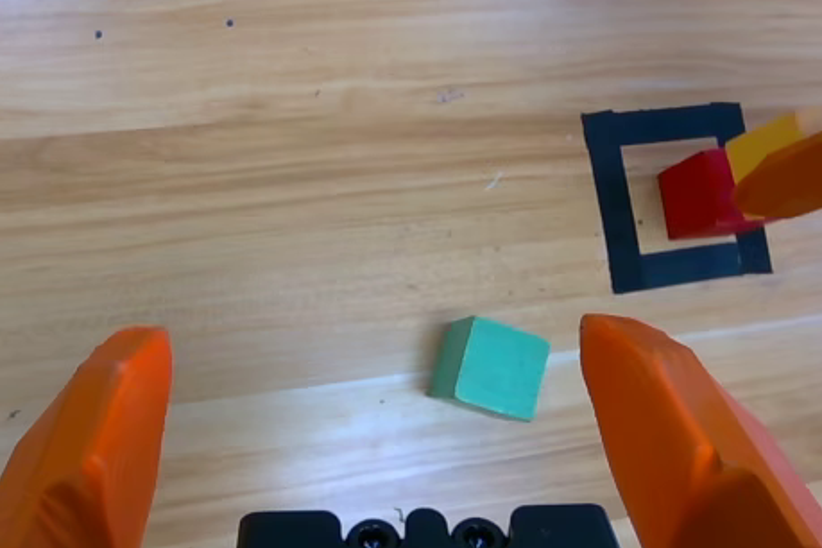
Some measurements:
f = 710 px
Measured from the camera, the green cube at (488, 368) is 12.8 inches away.
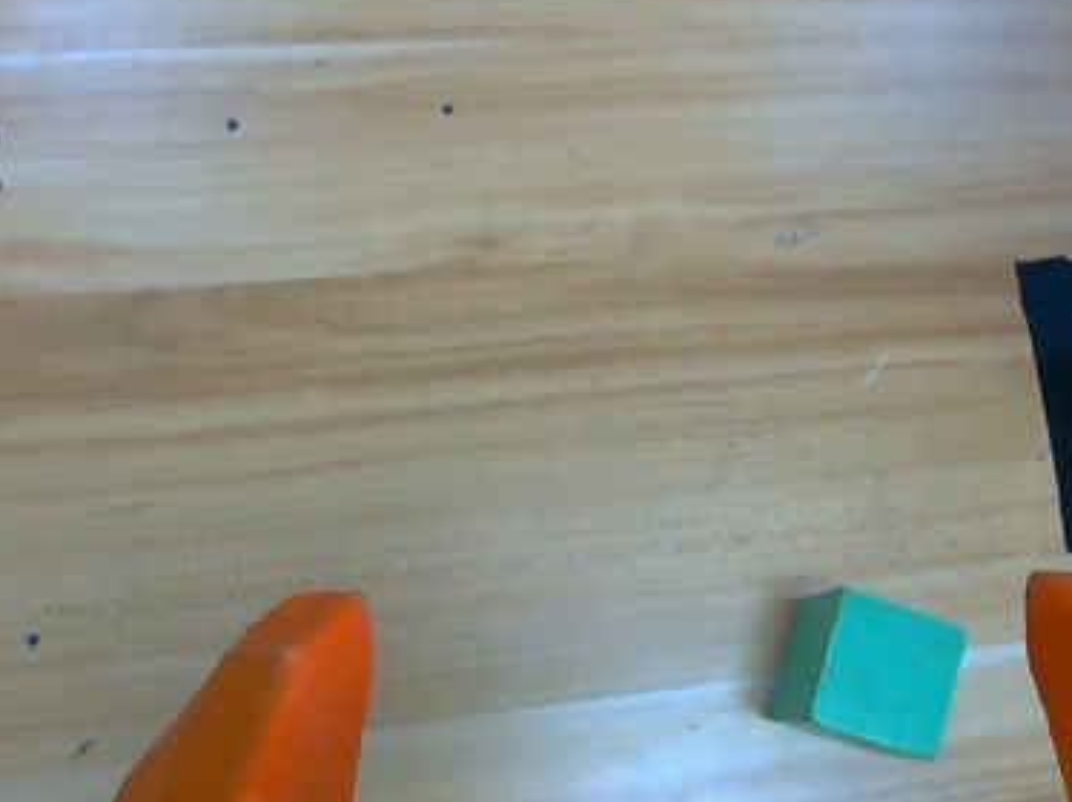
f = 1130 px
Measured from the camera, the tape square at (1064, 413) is 15.2 inches away.
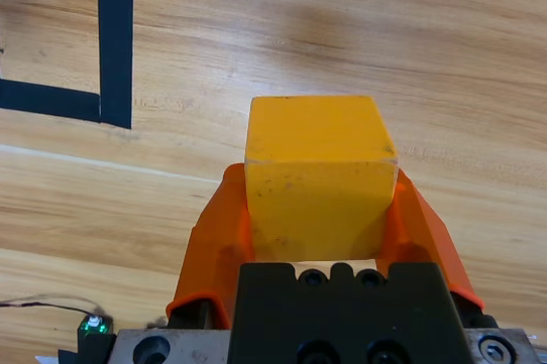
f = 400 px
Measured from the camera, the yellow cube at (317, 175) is 4.2 inches away.
